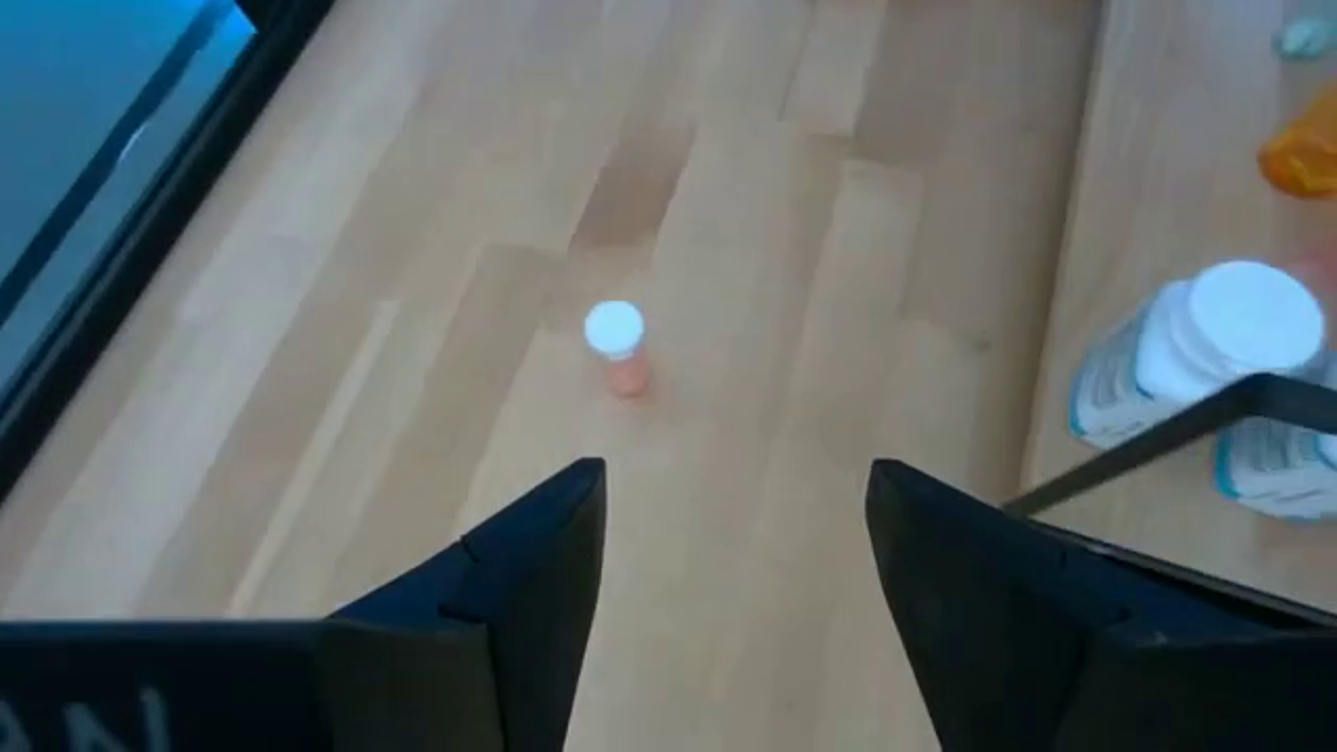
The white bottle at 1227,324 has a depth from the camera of 215 millimetres.
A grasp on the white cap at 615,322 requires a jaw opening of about 26 millimetres.
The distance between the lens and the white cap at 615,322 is 302 millimetres.
